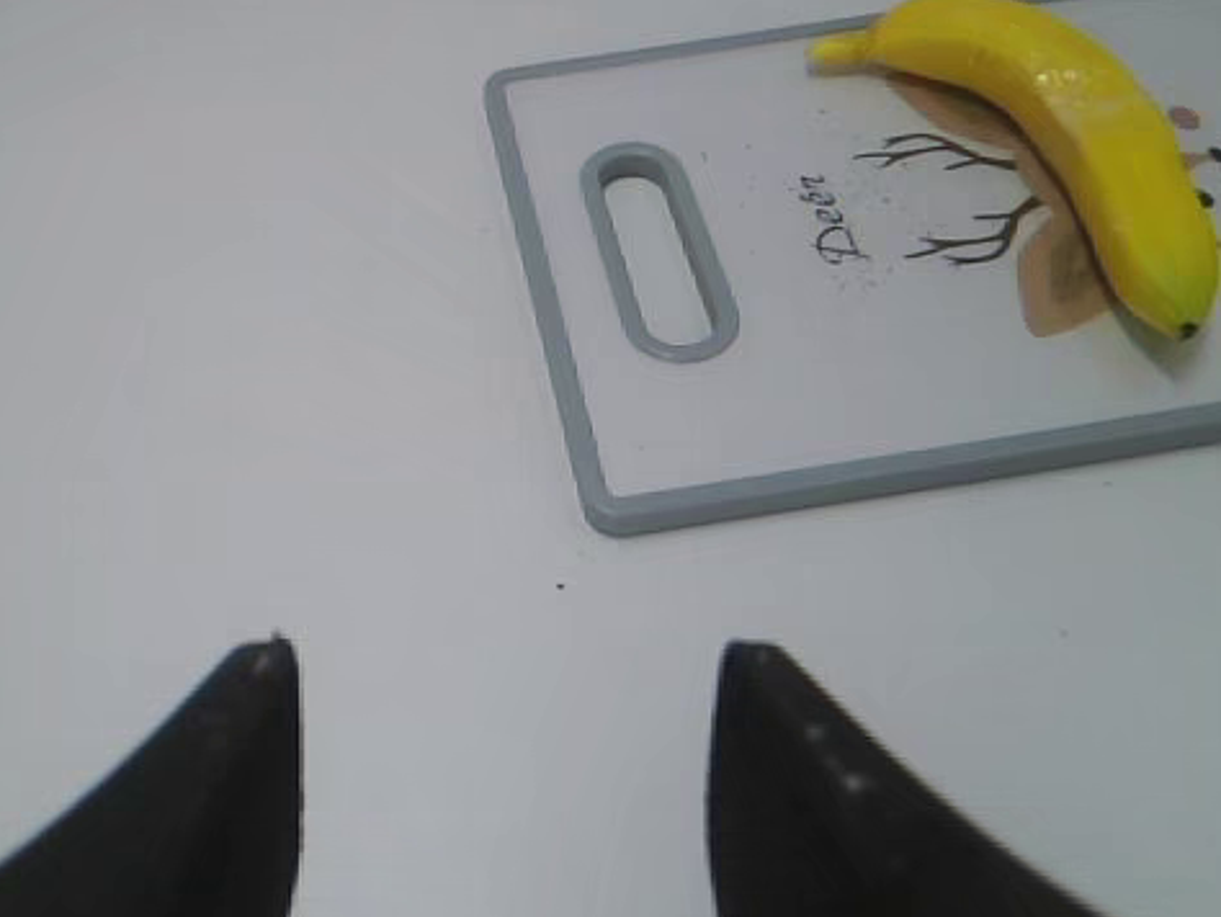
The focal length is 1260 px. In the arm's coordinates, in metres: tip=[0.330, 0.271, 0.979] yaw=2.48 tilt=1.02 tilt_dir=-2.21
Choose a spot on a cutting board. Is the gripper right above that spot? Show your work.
Cutting board: at (853, 305)
Going straight down, the gripper lands: below the picture
Gap right in the picture ~ 0.117 m
Gap up in the picture ~ 0.247 m
Picture right, in the arm's axes = (cos(yaw), sin(yaw)) = (cos(2.48), sin(2.48)) = (-0.789, 0.614)
Picture up, in the arm's axes = (-sin(yaw), cos(yaw)) = (-0.614, -0.789)
Move = gap right * picture right + gap up * picture up = 0.117 * (-0.789, 0.614) + 0.247 * (-0.614, -0.789) = (-0.244, -0.123) m
Goal = tip + move = (0.330, 0.271) + (-0.244, -0.123) = (0.086, 0.148) m
Distance to move = sqrt((-0.244)**2 + (-0.123)**2) = 0.273 m
Lined up (within 0.02 m)? 0.273 >= 0.02, so no
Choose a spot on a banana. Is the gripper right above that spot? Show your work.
Banana: at (1008, 52)
Going straight down, the gripper lands: below the picture
Gap right in the picture ~ 0.185 m
Gap up in the picture ~ 0.344 m
Picture right, in the arm's axes = (cos(yaw), sin(yaw)) = (cos(2.48), sin(2.48)) = (-0.789, 0.614)
Picture up, in the arm's axes = (-sin(yaw), cos(yaw)) = (-0.614, -0.789)
Move = gap right * picture right + gap up * picture up = 0.185 * (-0.789, 0.614) + 0.344 * (-0.614, -0.789) = (-0.357, -0.158) m
Goal = tip + move = (0.330, 0.271) + (-0.357, -0.158) = (-0.027, 0.113) m
Distance to move = sqrt((-0.357)**2 + (-0.158)**2) = 0.390 m
Lined up (within 0.02 m)? 0.390 >= 0.02, so no
